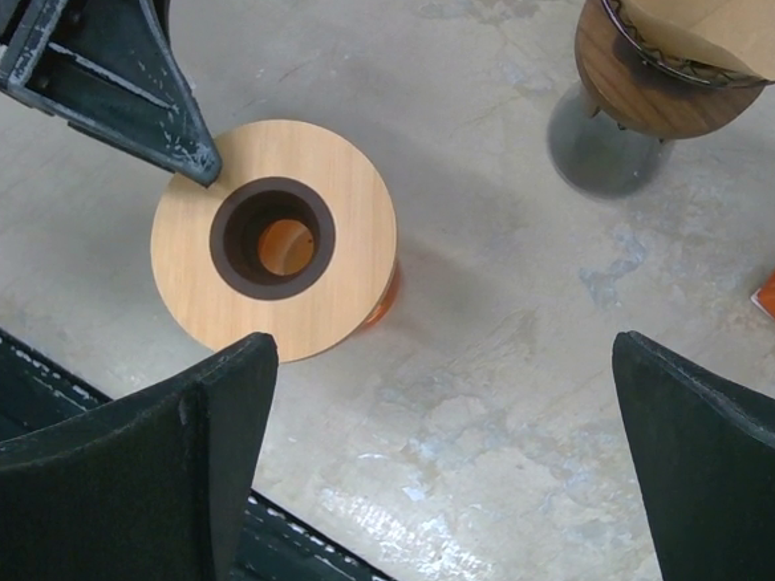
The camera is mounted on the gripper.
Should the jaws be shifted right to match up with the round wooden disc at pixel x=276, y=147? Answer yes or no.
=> no
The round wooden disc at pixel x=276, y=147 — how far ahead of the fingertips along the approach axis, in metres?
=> ~0.148 metres
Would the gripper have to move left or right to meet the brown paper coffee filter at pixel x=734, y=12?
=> right
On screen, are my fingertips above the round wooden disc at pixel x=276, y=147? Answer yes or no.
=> no
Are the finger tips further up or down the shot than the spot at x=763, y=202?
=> down
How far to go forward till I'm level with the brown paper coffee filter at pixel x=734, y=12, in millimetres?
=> ~128 millimetres
